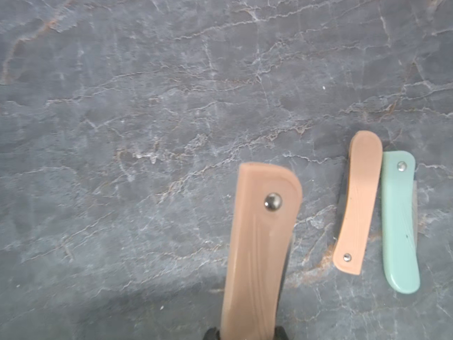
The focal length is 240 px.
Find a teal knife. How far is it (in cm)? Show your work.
Location: (398, 185)
Edges: (382, 223), (416, 221)
Size in pixels = √((416 − 382)² + (223 − 221)²) = 34 px
True size ≈ 2.7 cm
Distance from the camera = focal length × true size / size in pixels = 240 × 2.7 / 34 = 19.1 cm
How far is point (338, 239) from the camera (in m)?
0.180
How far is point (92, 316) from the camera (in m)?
0.208
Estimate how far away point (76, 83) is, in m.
0.210
